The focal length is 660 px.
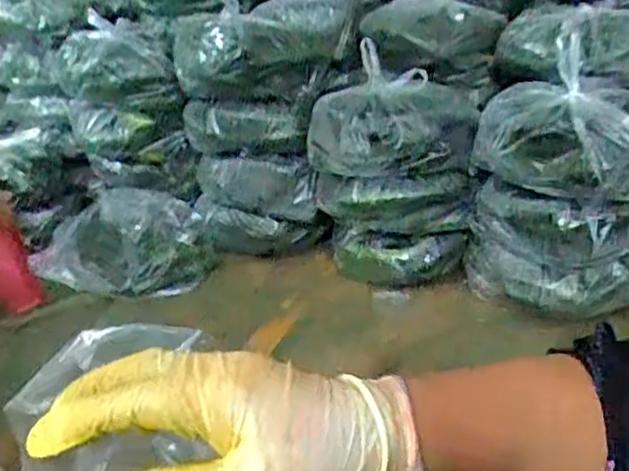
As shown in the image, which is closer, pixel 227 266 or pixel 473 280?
pixel 473 280

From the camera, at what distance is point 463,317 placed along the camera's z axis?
1474 millimetres

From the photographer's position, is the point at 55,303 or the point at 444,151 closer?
the point at 444,151

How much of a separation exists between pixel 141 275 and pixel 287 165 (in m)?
0.44

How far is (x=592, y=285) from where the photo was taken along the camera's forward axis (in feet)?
4.25

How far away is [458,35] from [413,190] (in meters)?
0.50

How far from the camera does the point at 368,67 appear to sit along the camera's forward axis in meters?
1.42

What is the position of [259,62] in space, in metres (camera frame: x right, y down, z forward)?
(-0.128, -0.403, 1.540)

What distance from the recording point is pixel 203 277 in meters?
1.58

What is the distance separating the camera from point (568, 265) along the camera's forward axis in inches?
49.59

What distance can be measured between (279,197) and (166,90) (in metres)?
0.39

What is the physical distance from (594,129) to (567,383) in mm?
940

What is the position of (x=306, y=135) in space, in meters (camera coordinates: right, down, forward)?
(-0.018, -0.221, 1.451)

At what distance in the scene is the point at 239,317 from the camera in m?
1.65

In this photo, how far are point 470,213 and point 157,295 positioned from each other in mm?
764

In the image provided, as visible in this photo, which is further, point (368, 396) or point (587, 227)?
point (587, 227)

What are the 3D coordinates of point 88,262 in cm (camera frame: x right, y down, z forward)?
(-52.5, 6.2, 156.4)

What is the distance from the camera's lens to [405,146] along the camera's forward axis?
1333mm

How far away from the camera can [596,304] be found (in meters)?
1.34

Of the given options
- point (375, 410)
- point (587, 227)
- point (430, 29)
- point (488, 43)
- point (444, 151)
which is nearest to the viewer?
point (375, 410)

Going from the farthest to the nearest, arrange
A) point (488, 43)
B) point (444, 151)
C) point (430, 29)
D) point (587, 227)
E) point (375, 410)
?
point (488, 43) > point (430, 29) > point (444, 151) > point (587, 227) > point (375, 410)

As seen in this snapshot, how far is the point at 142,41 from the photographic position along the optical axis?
161.6 cm

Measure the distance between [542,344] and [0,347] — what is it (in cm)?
127.8
